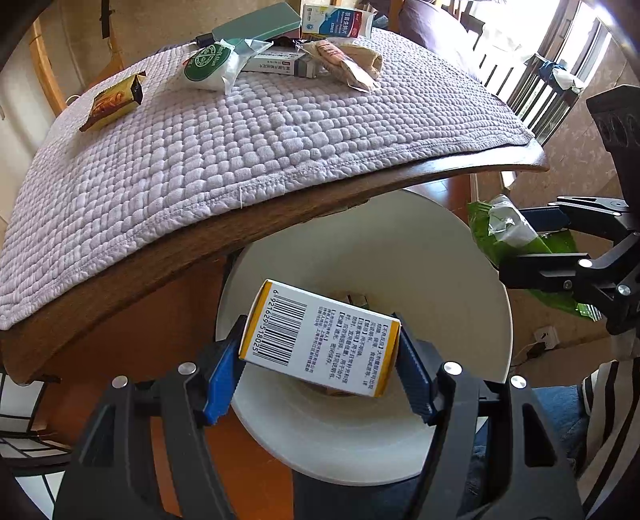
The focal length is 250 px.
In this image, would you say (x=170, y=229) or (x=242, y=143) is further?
(x=242, y=143)

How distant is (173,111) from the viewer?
15.1 centimetres

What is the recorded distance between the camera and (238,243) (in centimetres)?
11.7

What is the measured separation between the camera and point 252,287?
180 millimetres

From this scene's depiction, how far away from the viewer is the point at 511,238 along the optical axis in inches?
3.55

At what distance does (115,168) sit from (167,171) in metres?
0.06

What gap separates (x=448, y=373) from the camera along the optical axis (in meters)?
0.07

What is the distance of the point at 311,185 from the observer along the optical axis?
0.13m

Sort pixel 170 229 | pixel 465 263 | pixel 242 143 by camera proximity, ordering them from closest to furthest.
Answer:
pixel 170 229 < pixel 242 143 < pixel 465 263

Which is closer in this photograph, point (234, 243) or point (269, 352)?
point (269, 352)

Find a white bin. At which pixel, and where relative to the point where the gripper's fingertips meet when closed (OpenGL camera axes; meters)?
(460, 256), offset (0.152, 0.041, -0.095)

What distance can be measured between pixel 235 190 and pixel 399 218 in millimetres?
160

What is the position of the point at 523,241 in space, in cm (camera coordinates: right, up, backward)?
(10.1, 1.0, -8.7)

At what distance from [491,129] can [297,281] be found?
27.3cm

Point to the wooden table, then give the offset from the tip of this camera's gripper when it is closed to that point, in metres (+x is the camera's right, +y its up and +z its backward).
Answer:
(168, 260), offset (-0.073, 0.036, 0.023)

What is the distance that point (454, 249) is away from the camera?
22.7 centimetres

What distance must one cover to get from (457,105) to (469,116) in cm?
2.1

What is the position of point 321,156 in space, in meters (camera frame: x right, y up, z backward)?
(0.004, 0.062, -0.134)

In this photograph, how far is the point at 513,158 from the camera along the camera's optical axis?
19.5 centimetres
